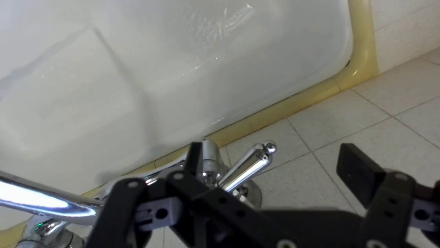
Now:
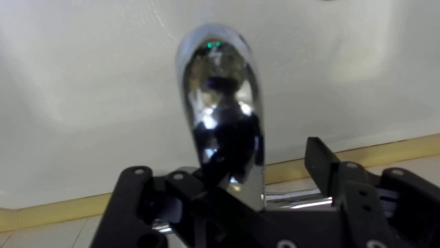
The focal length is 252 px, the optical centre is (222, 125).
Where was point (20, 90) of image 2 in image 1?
out of view
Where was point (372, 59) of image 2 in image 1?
[276, 19]
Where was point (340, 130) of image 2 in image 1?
[251, 95]
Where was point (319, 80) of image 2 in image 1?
[236, 51]
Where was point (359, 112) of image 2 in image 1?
[268, 73]
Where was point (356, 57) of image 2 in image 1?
[261, 21]
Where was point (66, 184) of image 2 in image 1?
hidden
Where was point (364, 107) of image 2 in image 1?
[273, 67]
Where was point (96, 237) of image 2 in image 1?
on the gripper
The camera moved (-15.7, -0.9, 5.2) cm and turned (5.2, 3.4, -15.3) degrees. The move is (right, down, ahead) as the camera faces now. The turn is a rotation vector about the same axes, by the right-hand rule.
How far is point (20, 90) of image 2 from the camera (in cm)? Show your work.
Same point in image 1: out of view, so can't triangulate
Depth ≈ 44.1 cm
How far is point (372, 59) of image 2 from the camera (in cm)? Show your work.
Same point in image 1: (276, 19)
Lens distortion: small
With the camera's turn undone = (276, 19) rotated by (-5.2, -3.4, 15.3) degrees = (281, 61)
Shift in x = 281 - 372 = -91 px
Pixels from centre = 281 - 222 = 59 px
Depth = (focal length · move right - pixels from centre · move ahead) / shift = (252 · (-15.7) - 59 · 5.2) / (-91) = (-3956.4 - 306.8) / (-91) = -4263.2 / (-91) = 46.8 cm
